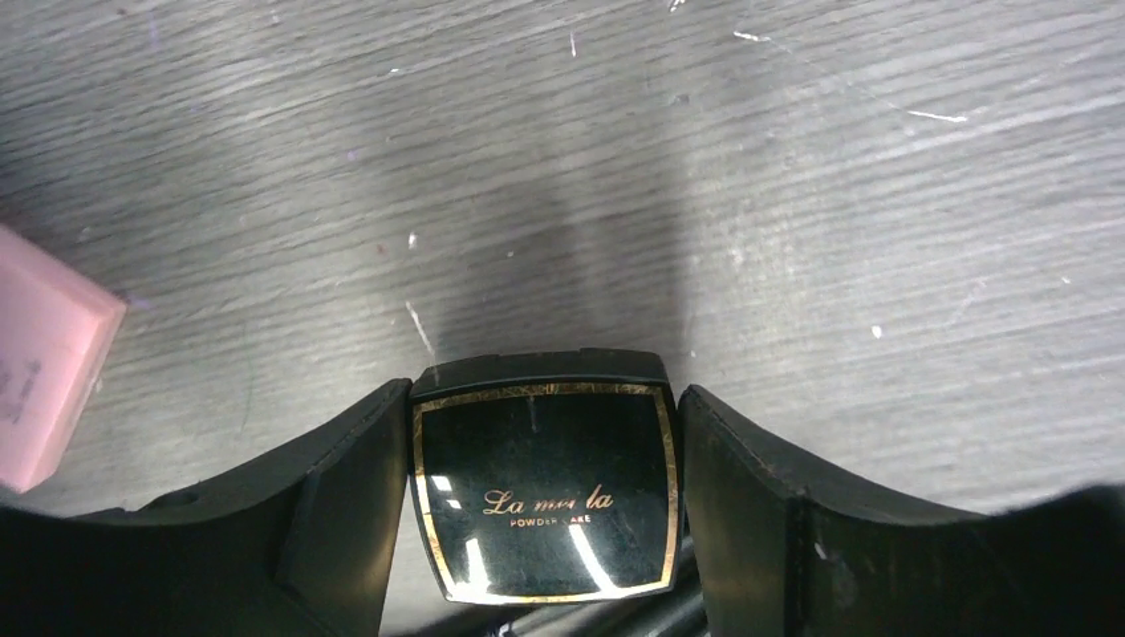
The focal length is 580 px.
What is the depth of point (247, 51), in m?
0.139
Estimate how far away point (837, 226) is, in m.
0.142
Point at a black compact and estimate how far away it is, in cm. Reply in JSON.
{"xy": [544, 430], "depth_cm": 12.8}
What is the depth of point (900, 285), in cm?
14.6
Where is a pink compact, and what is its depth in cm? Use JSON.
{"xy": [60, 315], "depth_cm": 15.6}
